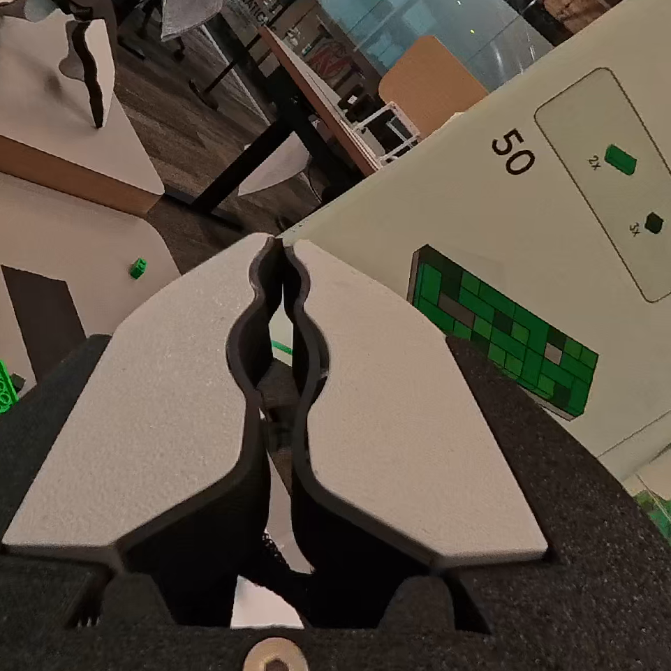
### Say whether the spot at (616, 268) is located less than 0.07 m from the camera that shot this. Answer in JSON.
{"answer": false}

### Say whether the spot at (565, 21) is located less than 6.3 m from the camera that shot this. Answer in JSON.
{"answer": true}

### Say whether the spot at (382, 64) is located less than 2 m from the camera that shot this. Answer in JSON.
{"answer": false}

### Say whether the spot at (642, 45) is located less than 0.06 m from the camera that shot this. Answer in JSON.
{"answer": false}

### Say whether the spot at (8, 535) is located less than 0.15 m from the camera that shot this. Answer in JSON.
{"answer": true}

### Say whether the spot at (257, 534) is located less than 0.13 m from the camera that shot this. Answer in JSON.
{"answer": true}

